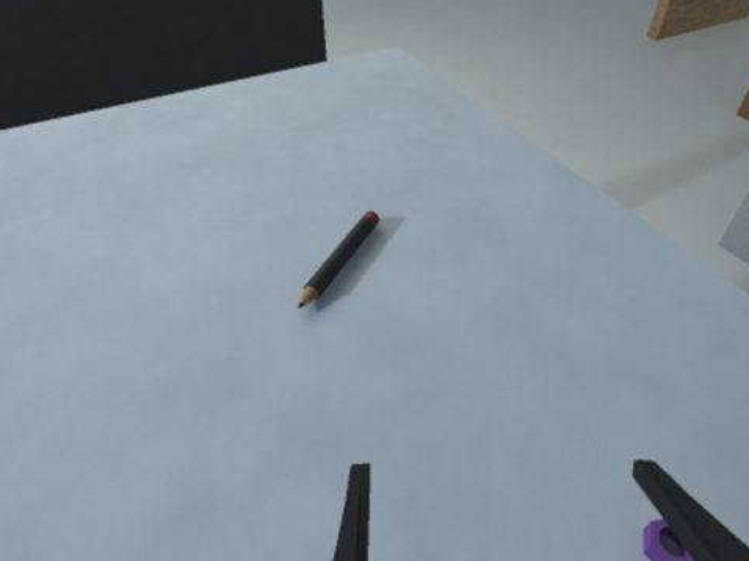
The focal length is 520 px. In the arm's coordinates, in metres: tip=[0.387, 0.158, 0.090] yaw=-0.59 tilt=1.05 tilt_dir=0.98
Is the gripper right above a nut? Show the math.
Nut: at (655, 547)
Going straight down, the gripper lands: below the image
Error right in the image ≈ 0.070 m
Error up in the image ≈ 0.007 m
Image right, in the arm's axes = (cos(yaw), sin(yaw)) = (cos(-0.59), sin(-0.59)) = (0.831, -0.556)
Image up, in the arm's axes = (-sin(yaw), cos(yaw)) = (0.556, 0.831)
Move = error right × image right + error up × image up = 0.070 × (0.831, -0.556) + 0.007 × (0.556, 0.831) = (0.062, -0.033) m
Goal = tip + move = (0.387, 0.158) + (0.062, -0.033) = (0.449, 0.125) m
Length of the move = √(0.062² + (-0.033)²) = 0.070 m
Lined up (within 0.02 m)? 0.070 ≥ 0.02, so no
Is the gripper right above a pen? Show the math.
Pen: at (339, 259)
Going straight down, the gripper lands: below the image
Error right in the image ≈ -0.054 m
Error up in the image ≈ 0.161 m
Image right, in the arm's axes = (cos(yaw), sin(yaw)) = (cos(-0.59), sin(-0.59)) = (0.831, -0.556)
Image up, in the arm's axes = (-sin(yaw), cos(yaw)) = (0.556, 0.831)
Move = error right × image right + error up × image up = -0.054 × (0.831, -0.556) + 0.161 × (0.556, 0.831) = (0.045, 0.164) m
Goal = tip + move = (0.387, 0.158) + (0.045, 0.164) = (0.432, 0.322) m
Length of the move = √(0.045² + 0.164²) = 0.170 m
Lined up (within 0.02 m)? 0.170 ≥ 0.02, so no
